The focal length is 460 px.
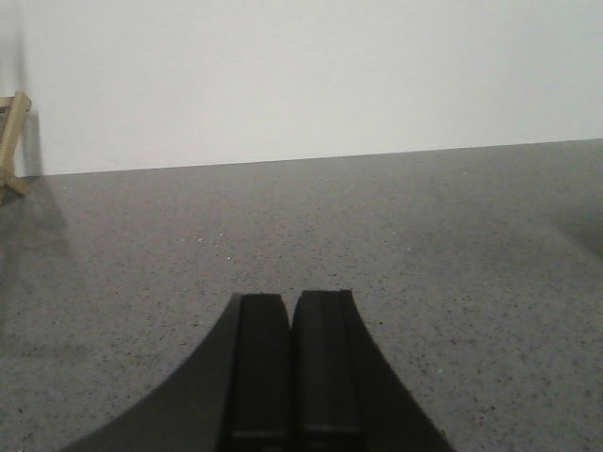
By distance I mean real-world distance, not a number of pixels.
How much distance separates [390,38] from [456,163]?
19.2 cm

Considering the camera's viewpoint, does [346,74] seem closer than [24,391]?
No

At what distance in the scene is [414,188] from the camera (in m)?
0.548

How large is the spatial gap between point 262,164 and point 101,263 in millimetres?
312

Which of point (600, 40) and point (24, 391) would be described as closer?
point (24, 391)

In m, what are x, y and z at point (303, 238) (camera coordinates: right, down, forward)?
(0.013, 0.031, 0.438)

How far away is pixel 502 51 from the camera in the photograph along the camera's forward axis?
2.117 feet

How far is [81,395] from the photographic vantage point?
0.861 ft

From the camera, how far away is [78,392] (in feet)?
0.867

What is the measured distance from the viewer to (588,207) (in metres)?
0.470

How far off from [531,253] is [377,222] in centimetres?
13.7

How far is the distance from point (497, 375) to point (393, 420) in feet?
0.725

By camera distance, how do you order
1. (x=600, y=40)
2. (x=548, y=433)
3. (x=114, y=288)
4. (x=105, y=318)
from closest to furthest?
1. (x=548, y=433)
2. (x=105, y=318)
3. (x=114, y=288)
4. (x=600, y=40)

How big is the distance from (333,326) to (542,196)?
1.601 ft

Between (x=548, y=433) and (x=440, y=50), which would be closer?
(x=548, y=433)

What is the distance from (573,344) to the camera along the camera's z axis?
0.917 ft

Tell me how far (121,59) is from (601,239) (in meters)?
0.597

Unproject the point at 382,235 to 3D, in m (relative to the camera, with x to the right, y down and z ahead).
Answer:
(0.085, 0.028, 0.433)

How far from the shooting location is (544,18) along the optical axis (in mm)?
631

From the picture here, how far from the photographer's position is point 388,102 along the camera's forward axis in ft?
2.189

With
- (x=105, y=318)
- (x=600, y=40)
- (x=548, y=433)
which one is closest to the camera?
(x=548, y=433)

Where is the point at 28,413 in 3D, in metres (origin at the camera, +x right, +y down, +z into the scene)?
(-0.140, 0.112, 0.251)

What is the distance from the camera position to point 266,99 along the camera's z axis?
0.662 m
